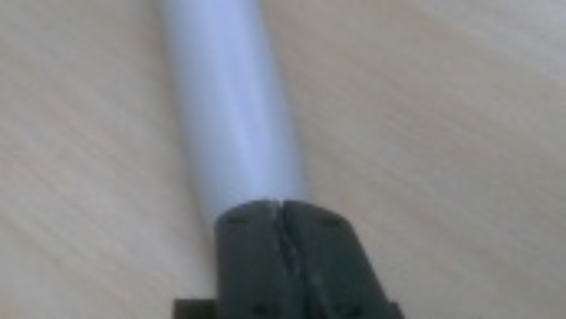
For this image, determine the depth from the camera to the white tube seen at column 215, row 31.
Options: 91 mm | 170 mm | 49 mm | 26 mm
170 mm
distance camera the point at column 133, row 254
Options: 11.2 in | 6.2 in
6.2 in
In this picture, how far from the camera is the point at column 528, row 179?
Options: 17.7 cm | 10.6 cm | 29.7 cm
17.7 cm
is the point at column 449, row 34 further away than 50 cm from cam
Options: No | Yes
No
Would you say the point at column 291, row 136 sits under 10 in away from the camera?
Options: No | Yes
Yes
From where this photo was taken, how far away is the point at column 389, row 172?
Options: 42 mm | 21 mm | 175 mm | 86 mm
175 mm
